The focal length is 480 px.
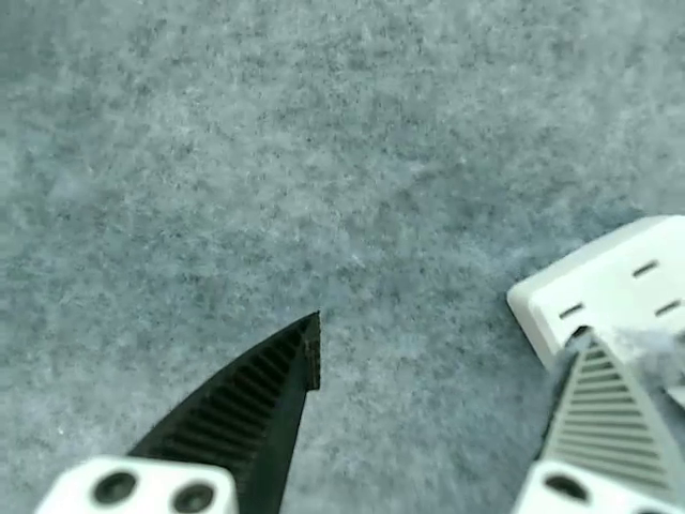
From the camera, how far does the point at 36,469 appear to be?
0.16 m

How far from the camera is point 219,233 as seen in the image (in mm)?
149

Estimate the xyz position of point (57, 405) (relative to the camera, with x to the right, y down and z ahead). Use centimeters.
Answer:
(-9.1, 4.7, 15.5)

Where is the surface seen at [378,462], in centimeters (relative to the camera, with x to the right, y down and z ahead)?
(1.1, 6.3, 15.0)

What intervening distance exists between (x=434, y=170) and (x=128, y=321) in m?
0.10

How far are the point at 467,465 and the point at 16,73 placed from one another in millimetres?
187

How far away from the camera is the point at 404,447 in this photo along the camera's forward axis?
149 mm

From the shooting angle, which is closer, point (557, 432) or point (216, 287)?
point (557, 432)

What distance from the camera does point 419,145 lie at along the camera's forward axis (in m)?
0.14

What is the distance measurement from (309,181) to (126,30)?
74 mm

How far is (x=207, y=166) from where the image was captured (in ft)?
0.49

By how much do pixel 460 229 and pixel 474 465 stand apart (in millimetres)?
72

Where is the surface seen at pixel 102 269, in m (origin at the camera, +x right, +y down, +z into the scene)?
(-0.075, 0.004, 0.153)

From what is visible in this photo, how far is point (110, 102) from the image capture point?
5.96 inches

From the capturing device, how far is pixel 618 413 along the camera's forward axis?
85 mm

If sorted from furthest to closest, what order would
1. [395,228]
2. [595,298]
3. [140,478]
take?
1. [395,228]
2. [595,298]
3. [140,478]

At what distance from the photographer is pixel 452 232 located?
14.5 centimetres

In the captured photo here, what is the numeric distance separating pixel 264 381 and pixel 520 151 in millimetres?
98

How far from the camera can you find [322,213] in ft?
0.48

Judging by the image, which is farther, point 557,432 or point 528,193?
point 528,193

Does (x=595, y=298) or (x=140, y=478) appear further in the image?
(x=595, y=298)

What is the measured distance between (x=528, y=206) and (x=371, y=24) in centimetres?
7.1

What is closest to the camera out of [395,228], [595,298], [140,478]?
[140,478]
